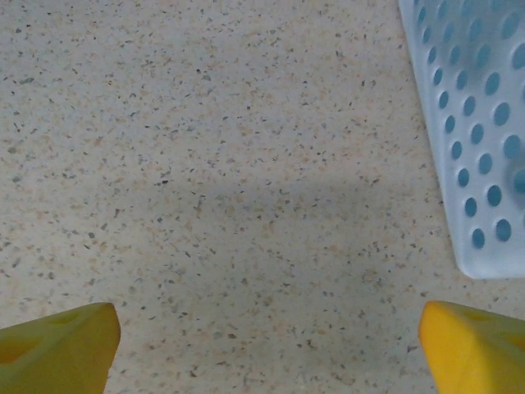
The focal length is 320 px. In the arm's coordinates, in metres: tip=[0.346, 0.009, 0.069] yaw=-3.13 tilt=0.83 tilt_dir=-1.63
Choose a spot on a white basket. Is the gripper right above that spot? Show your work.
White basket: pixel (465, 43)
Spot straight below the gripper: (259, 321)
Gap right in the image ≈ 0.094 m
Gap up in the image ≈ 0.120 m
Image right, in the arm's axes = (cos(yaw), sin(yaw)) = (cos(-3.13), sin(-3.13)) = (-1.000, -0.012)
Image up, in the arm's axes = (-sin(yaw), cos(yaw)) = (0.012, -1.000)
Move = gap right × image right + gap up × image up = 0.094 × (-1.000, -0.012) + 0.120 × (0.012, -1.000) = (-0.093, -0.121) m
Goal = tip + move = (0.346, 0.009) + (-0.093, -0.121) = (0.253, -0.112) m
Distance to move = √((-0.093)² + (-0.121)²) = 0.153 m
Lined up (within 0.02 m)? 0.153 ≥ 0.02, so no
